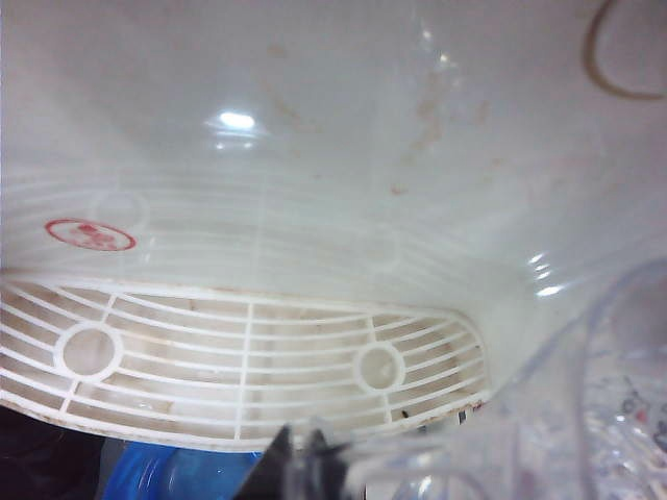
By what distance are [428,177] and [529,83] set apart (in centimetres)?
3.4

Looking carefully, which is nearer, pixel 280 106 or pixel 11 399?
pixel 280 106

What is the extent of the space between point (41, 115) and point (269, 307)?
0.431 ft

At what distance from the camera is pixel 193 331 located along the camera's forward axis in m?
0.202

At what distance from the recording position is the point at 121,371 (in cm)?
19.1

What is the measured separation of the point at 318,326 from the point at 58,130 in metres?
0.139

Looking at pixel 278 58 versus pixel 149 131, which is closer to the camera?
pixel 278 58

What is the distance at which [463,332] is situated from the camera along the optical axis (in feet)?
0.749

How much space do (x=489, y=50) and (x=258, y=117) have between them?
0.142 ft

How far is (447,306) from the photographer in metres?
0.219

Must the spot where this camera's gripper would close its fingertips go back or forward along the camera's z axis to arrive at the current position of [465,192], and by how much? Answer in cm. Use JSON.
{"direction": "forward", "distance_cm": 2.2}

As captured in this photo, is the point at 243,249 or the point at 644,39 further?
the point at 243,249

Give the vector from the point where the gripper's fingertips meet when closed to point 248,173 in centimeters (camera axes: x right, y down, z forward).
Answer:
(-1.3, -5.6, 1.7)

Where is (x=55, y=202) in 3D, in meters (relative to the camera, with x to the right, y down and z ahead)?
(-0.080, -0.014, 0.132)

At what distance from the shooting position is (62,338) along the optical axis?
18.9 cm

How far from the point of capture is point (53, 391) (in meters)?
0.182

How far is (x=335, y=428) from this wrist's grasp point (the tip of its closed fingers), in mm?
117

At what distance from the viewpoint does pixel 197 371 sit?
19.8cm

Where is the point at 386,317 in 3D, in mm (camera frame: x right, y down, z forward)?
(21, 31, 222)

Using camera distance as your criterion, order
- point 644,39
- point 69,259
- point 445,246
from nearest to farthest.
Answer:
point 644,39 → point 445,246 → point 69,259

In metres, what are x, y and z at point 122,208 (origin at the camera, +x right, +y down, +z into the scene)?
(-0.062, -0.012, 0.134)

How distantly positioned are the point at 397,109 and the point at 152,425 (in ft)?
0.536

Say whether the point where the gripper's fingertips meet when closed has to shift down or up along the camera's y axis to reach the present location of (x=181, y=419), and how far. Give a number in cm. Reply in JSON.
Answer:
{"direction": "down", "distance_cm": 3.0}

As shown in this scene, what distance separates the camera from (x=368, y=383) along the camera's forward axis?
0.697 ft

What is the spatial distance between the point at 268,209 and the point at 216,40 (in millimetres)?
60

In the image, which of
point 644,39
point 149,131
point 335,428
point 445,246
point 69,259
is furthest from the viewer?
point 335,428

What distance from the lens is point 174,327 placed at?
0.201 m
